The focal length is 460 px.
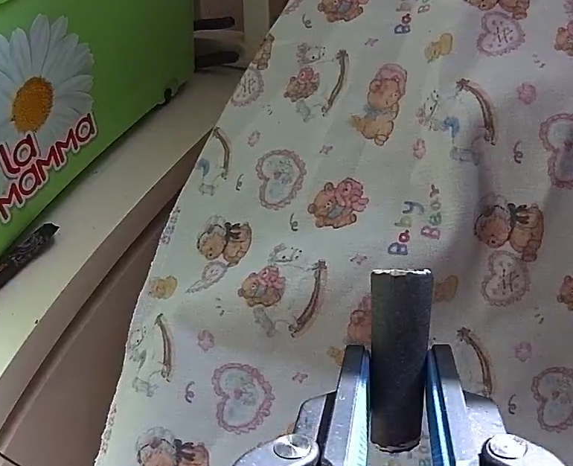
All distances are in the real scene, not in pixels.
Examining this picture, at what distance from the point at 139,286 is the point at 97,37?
0.609 feet

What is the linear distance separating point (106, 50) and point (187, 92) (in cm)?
13.0

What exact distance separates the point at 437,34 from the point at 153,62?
24.5 cm

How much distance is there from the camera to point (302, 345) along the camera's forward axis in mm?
230

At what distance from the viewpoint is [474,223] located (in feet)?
0.69

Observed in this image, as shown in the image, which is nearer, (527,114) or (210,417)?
(527,114)

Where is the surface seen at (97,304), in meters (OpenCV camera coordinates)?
(-0.138, 0.049, 0.307)

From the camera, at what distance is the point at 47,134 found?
28.0 centimetres

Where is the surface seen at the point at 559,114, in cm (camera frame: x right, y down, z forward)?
(12.5, -5.8, 18.2)

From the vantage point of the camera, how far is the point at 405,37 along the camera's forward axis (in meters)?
0.24

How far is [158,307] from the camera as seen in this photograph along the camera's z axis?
0.26 meters

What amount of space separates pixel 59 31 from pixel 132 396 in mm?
224

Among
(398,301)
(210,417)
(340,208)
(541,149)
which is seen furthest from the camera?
(340,208)

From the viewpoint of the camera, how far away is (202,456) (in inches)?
8.19

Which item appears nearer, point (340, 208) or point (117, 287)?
point (340, 208)

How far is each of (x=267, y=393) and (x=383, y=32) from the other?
212 mm

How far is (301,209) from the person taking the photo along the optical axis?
257 mm

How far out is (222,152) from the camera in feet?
0.97

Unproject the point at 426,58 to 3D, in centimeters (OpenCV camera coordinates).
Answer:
(7.2, -9.6, 22.7)

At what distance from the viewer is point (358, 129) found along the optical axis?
0.819ft

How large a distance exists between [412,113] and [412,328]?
0.15 m

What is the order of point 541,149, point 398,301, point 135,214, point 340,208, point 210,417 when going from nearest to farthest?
1. point 398,301
2. point 541,149
3. point 210,417
4. point 340,208
5. point 135,214

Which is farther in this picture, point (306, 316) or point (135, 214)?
point (135, 214)
